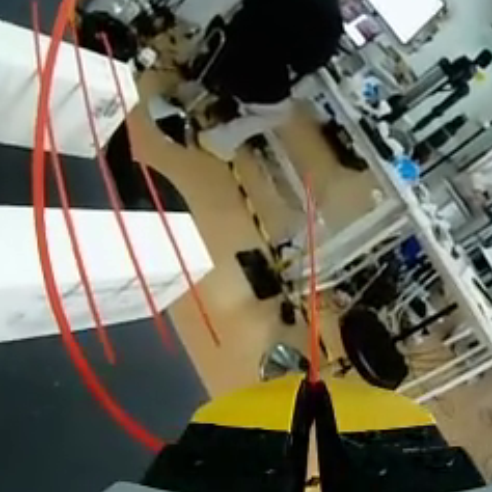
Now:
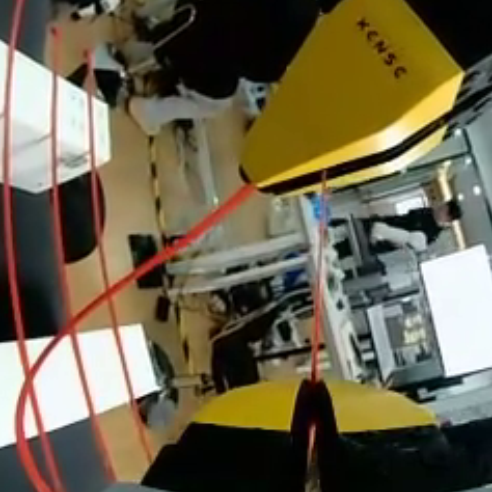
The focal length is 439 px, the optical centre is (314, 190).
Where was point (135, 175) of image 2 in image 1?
[227, 201]
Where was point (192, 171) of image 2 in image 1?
[280, 183]
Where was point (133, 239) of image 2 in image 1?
[241, 256]
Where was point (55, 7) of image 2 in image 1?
hidden
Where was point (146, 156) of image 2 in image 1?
[232, 181]
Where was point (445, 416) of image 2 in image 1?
out of view
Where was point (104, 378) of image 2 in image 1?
[153, 248]
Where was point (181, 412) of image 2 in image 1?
hidden
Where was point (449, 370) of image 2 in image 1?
out of view
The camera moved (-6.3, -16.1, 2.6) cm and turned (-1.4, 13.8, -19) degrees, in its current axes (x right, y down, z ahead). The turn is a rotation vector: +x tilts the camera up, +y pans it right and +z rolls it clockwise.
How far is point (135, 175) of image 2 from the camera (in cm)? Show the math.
Match in image 1: (227, 201)
Lens distortion: too large to triangulate
Depth by eye ≈ 196.4 cm
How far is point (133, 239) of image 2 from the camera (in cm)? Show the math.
Match in image 1: (241, 256)
Lens distortion: too large to triangulate
Depth by eye ≈ 179.6 cm
